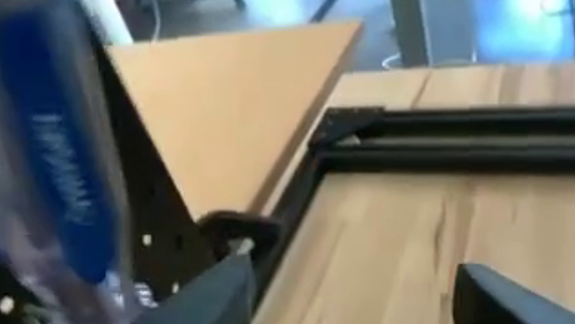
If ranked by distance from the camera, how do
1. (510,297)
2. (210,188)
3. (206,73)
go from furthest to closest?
1. (206,73)
2. (210,188)
3. (510,297)

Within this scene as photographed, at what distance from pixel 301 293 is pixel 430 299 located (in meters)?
0.10

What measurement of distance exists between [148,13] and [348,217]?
323.7cm

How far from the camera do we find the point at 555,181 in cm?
46.4

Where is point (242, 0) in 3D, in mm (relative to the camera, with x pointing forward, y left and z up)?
(3310, 245, 887)

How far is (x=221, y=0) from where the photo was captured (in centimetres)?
339.9

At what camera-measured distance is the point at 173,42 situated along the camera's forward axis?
998 mm

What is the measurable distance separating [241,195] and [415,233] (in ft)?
0.61

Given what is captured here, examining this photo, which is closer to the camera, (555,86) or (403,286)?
(403,286)

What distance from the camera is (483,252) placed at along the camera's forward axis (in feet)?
1.40

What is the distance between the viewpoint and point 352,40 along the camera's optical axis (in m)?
0.83

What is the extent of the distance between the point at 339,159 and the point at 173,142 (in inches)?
9.51

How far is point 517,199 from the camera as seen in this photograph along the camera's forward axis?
0.46 metres

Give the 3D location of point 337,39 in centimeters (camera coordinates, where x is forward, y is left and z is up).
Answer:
(82.8, -7.0, 17.0)

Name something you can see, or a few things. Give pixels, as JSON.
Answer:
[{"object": "blue-handled screwdriver", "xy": [59, 184]}]

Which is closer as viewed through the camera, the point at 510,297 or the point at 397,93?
the point at 510,297

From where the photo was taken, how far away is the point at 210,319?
0.08 m

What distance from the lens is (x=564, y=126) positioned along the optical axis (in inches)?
19.20
